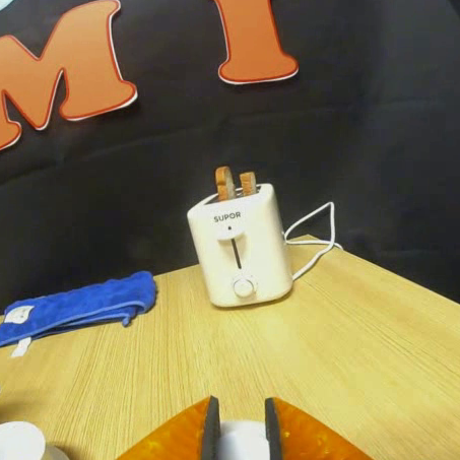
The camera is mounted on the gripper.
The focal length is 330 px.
Q1. Given the location of the blue cloth at x=79, y=304, what camera-frame translation (left/right, up/down, forward/back) would bring the toaster at x=239, y=244 to it? Report lengths in mm. Count right and up and forward as positive.
A1. -300, -119, 134

Q2. Robot gripper fingers open to 160 mm: is the toaster too wide to fit between them? (Y/N)
A2. N

Q3. In comparison with the toaster, is the teacup positioned left or right in the photo?
A3. left

